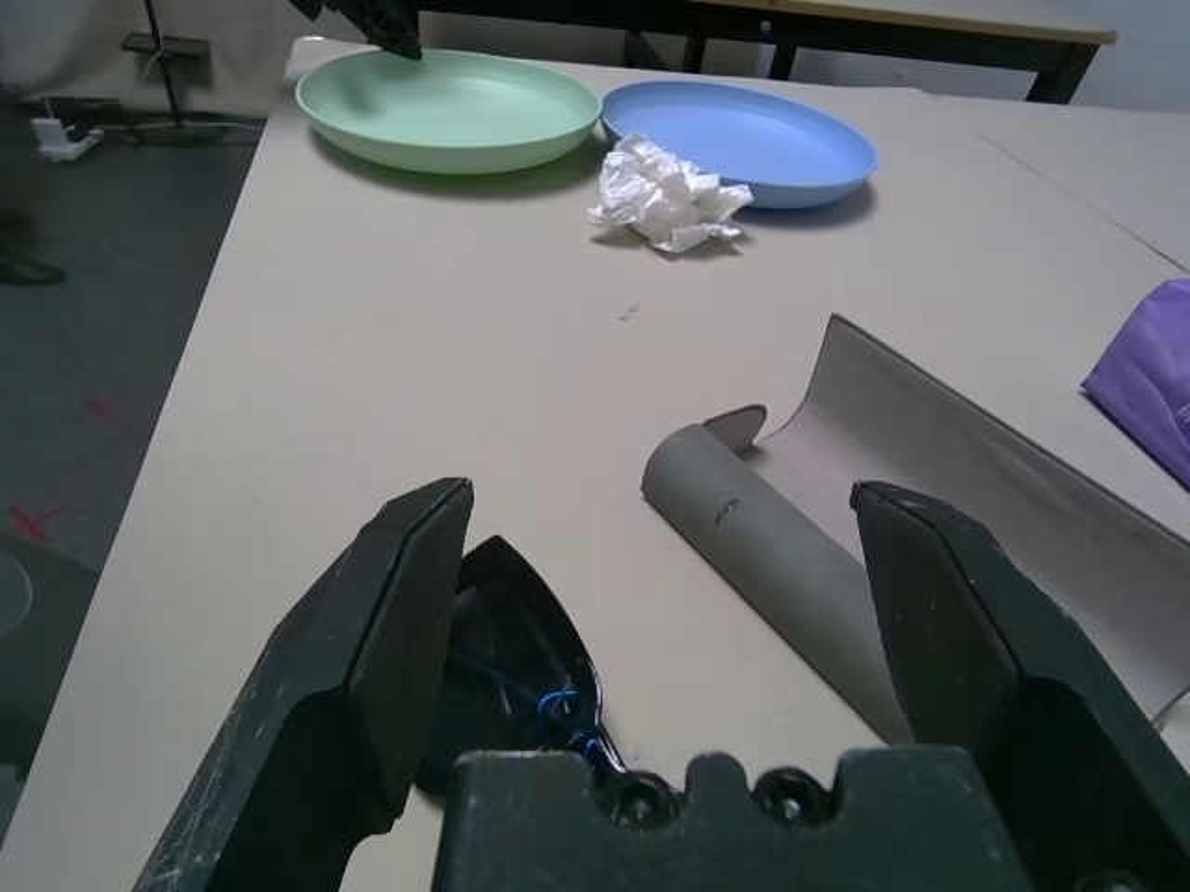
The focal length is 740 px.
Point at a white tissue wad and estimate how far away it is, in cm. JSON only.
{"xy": [655, 194], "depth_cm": 38.7}
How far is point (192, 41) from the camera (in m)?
1.992
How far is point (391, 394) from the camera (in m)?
0.279
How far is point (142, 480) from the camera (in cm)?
23.0
